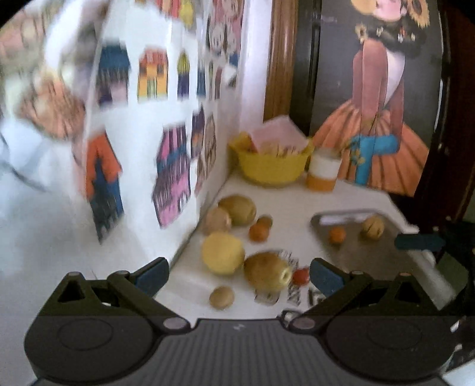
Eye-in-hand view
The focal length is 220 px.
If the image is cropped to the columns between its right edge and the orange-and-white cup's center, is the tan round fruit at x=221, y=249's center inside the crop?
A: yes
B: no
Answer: B
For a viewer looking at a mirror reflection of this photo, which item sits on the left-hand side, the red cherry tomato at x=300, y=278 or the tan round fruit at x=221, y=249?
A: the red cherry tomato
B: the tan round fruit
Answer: A
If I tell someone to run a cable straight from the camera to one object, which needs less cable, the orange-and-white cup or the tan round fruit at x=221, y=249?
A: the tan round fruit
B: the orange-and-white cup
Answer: A
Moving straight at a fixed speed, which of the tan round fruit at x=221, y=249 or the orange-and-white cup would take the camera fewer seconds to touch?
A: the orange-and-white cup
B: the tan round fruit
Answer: B
